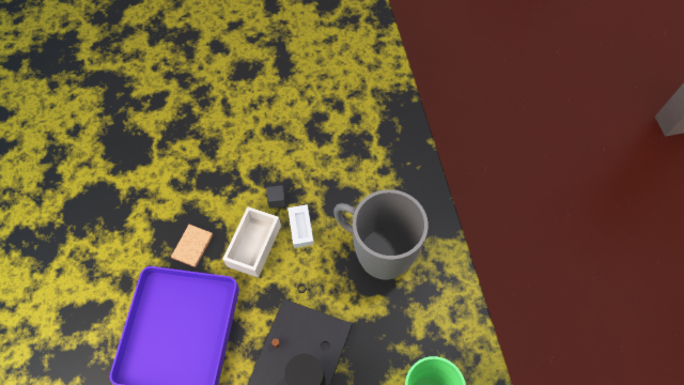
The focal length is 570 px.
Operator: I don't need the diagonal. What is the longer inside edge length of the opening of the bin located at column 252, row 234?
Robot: 0.08 m
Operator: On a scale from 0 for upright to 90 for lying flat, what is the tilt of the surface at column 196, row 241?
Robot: 90 deg
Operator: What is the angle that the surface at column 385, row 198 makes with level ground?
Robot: 88 deg
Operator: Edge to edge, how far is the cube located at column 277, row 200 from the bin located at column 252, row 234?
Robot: 0.02 m
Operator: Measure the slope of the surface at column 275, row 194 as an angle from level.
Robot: 1 deg
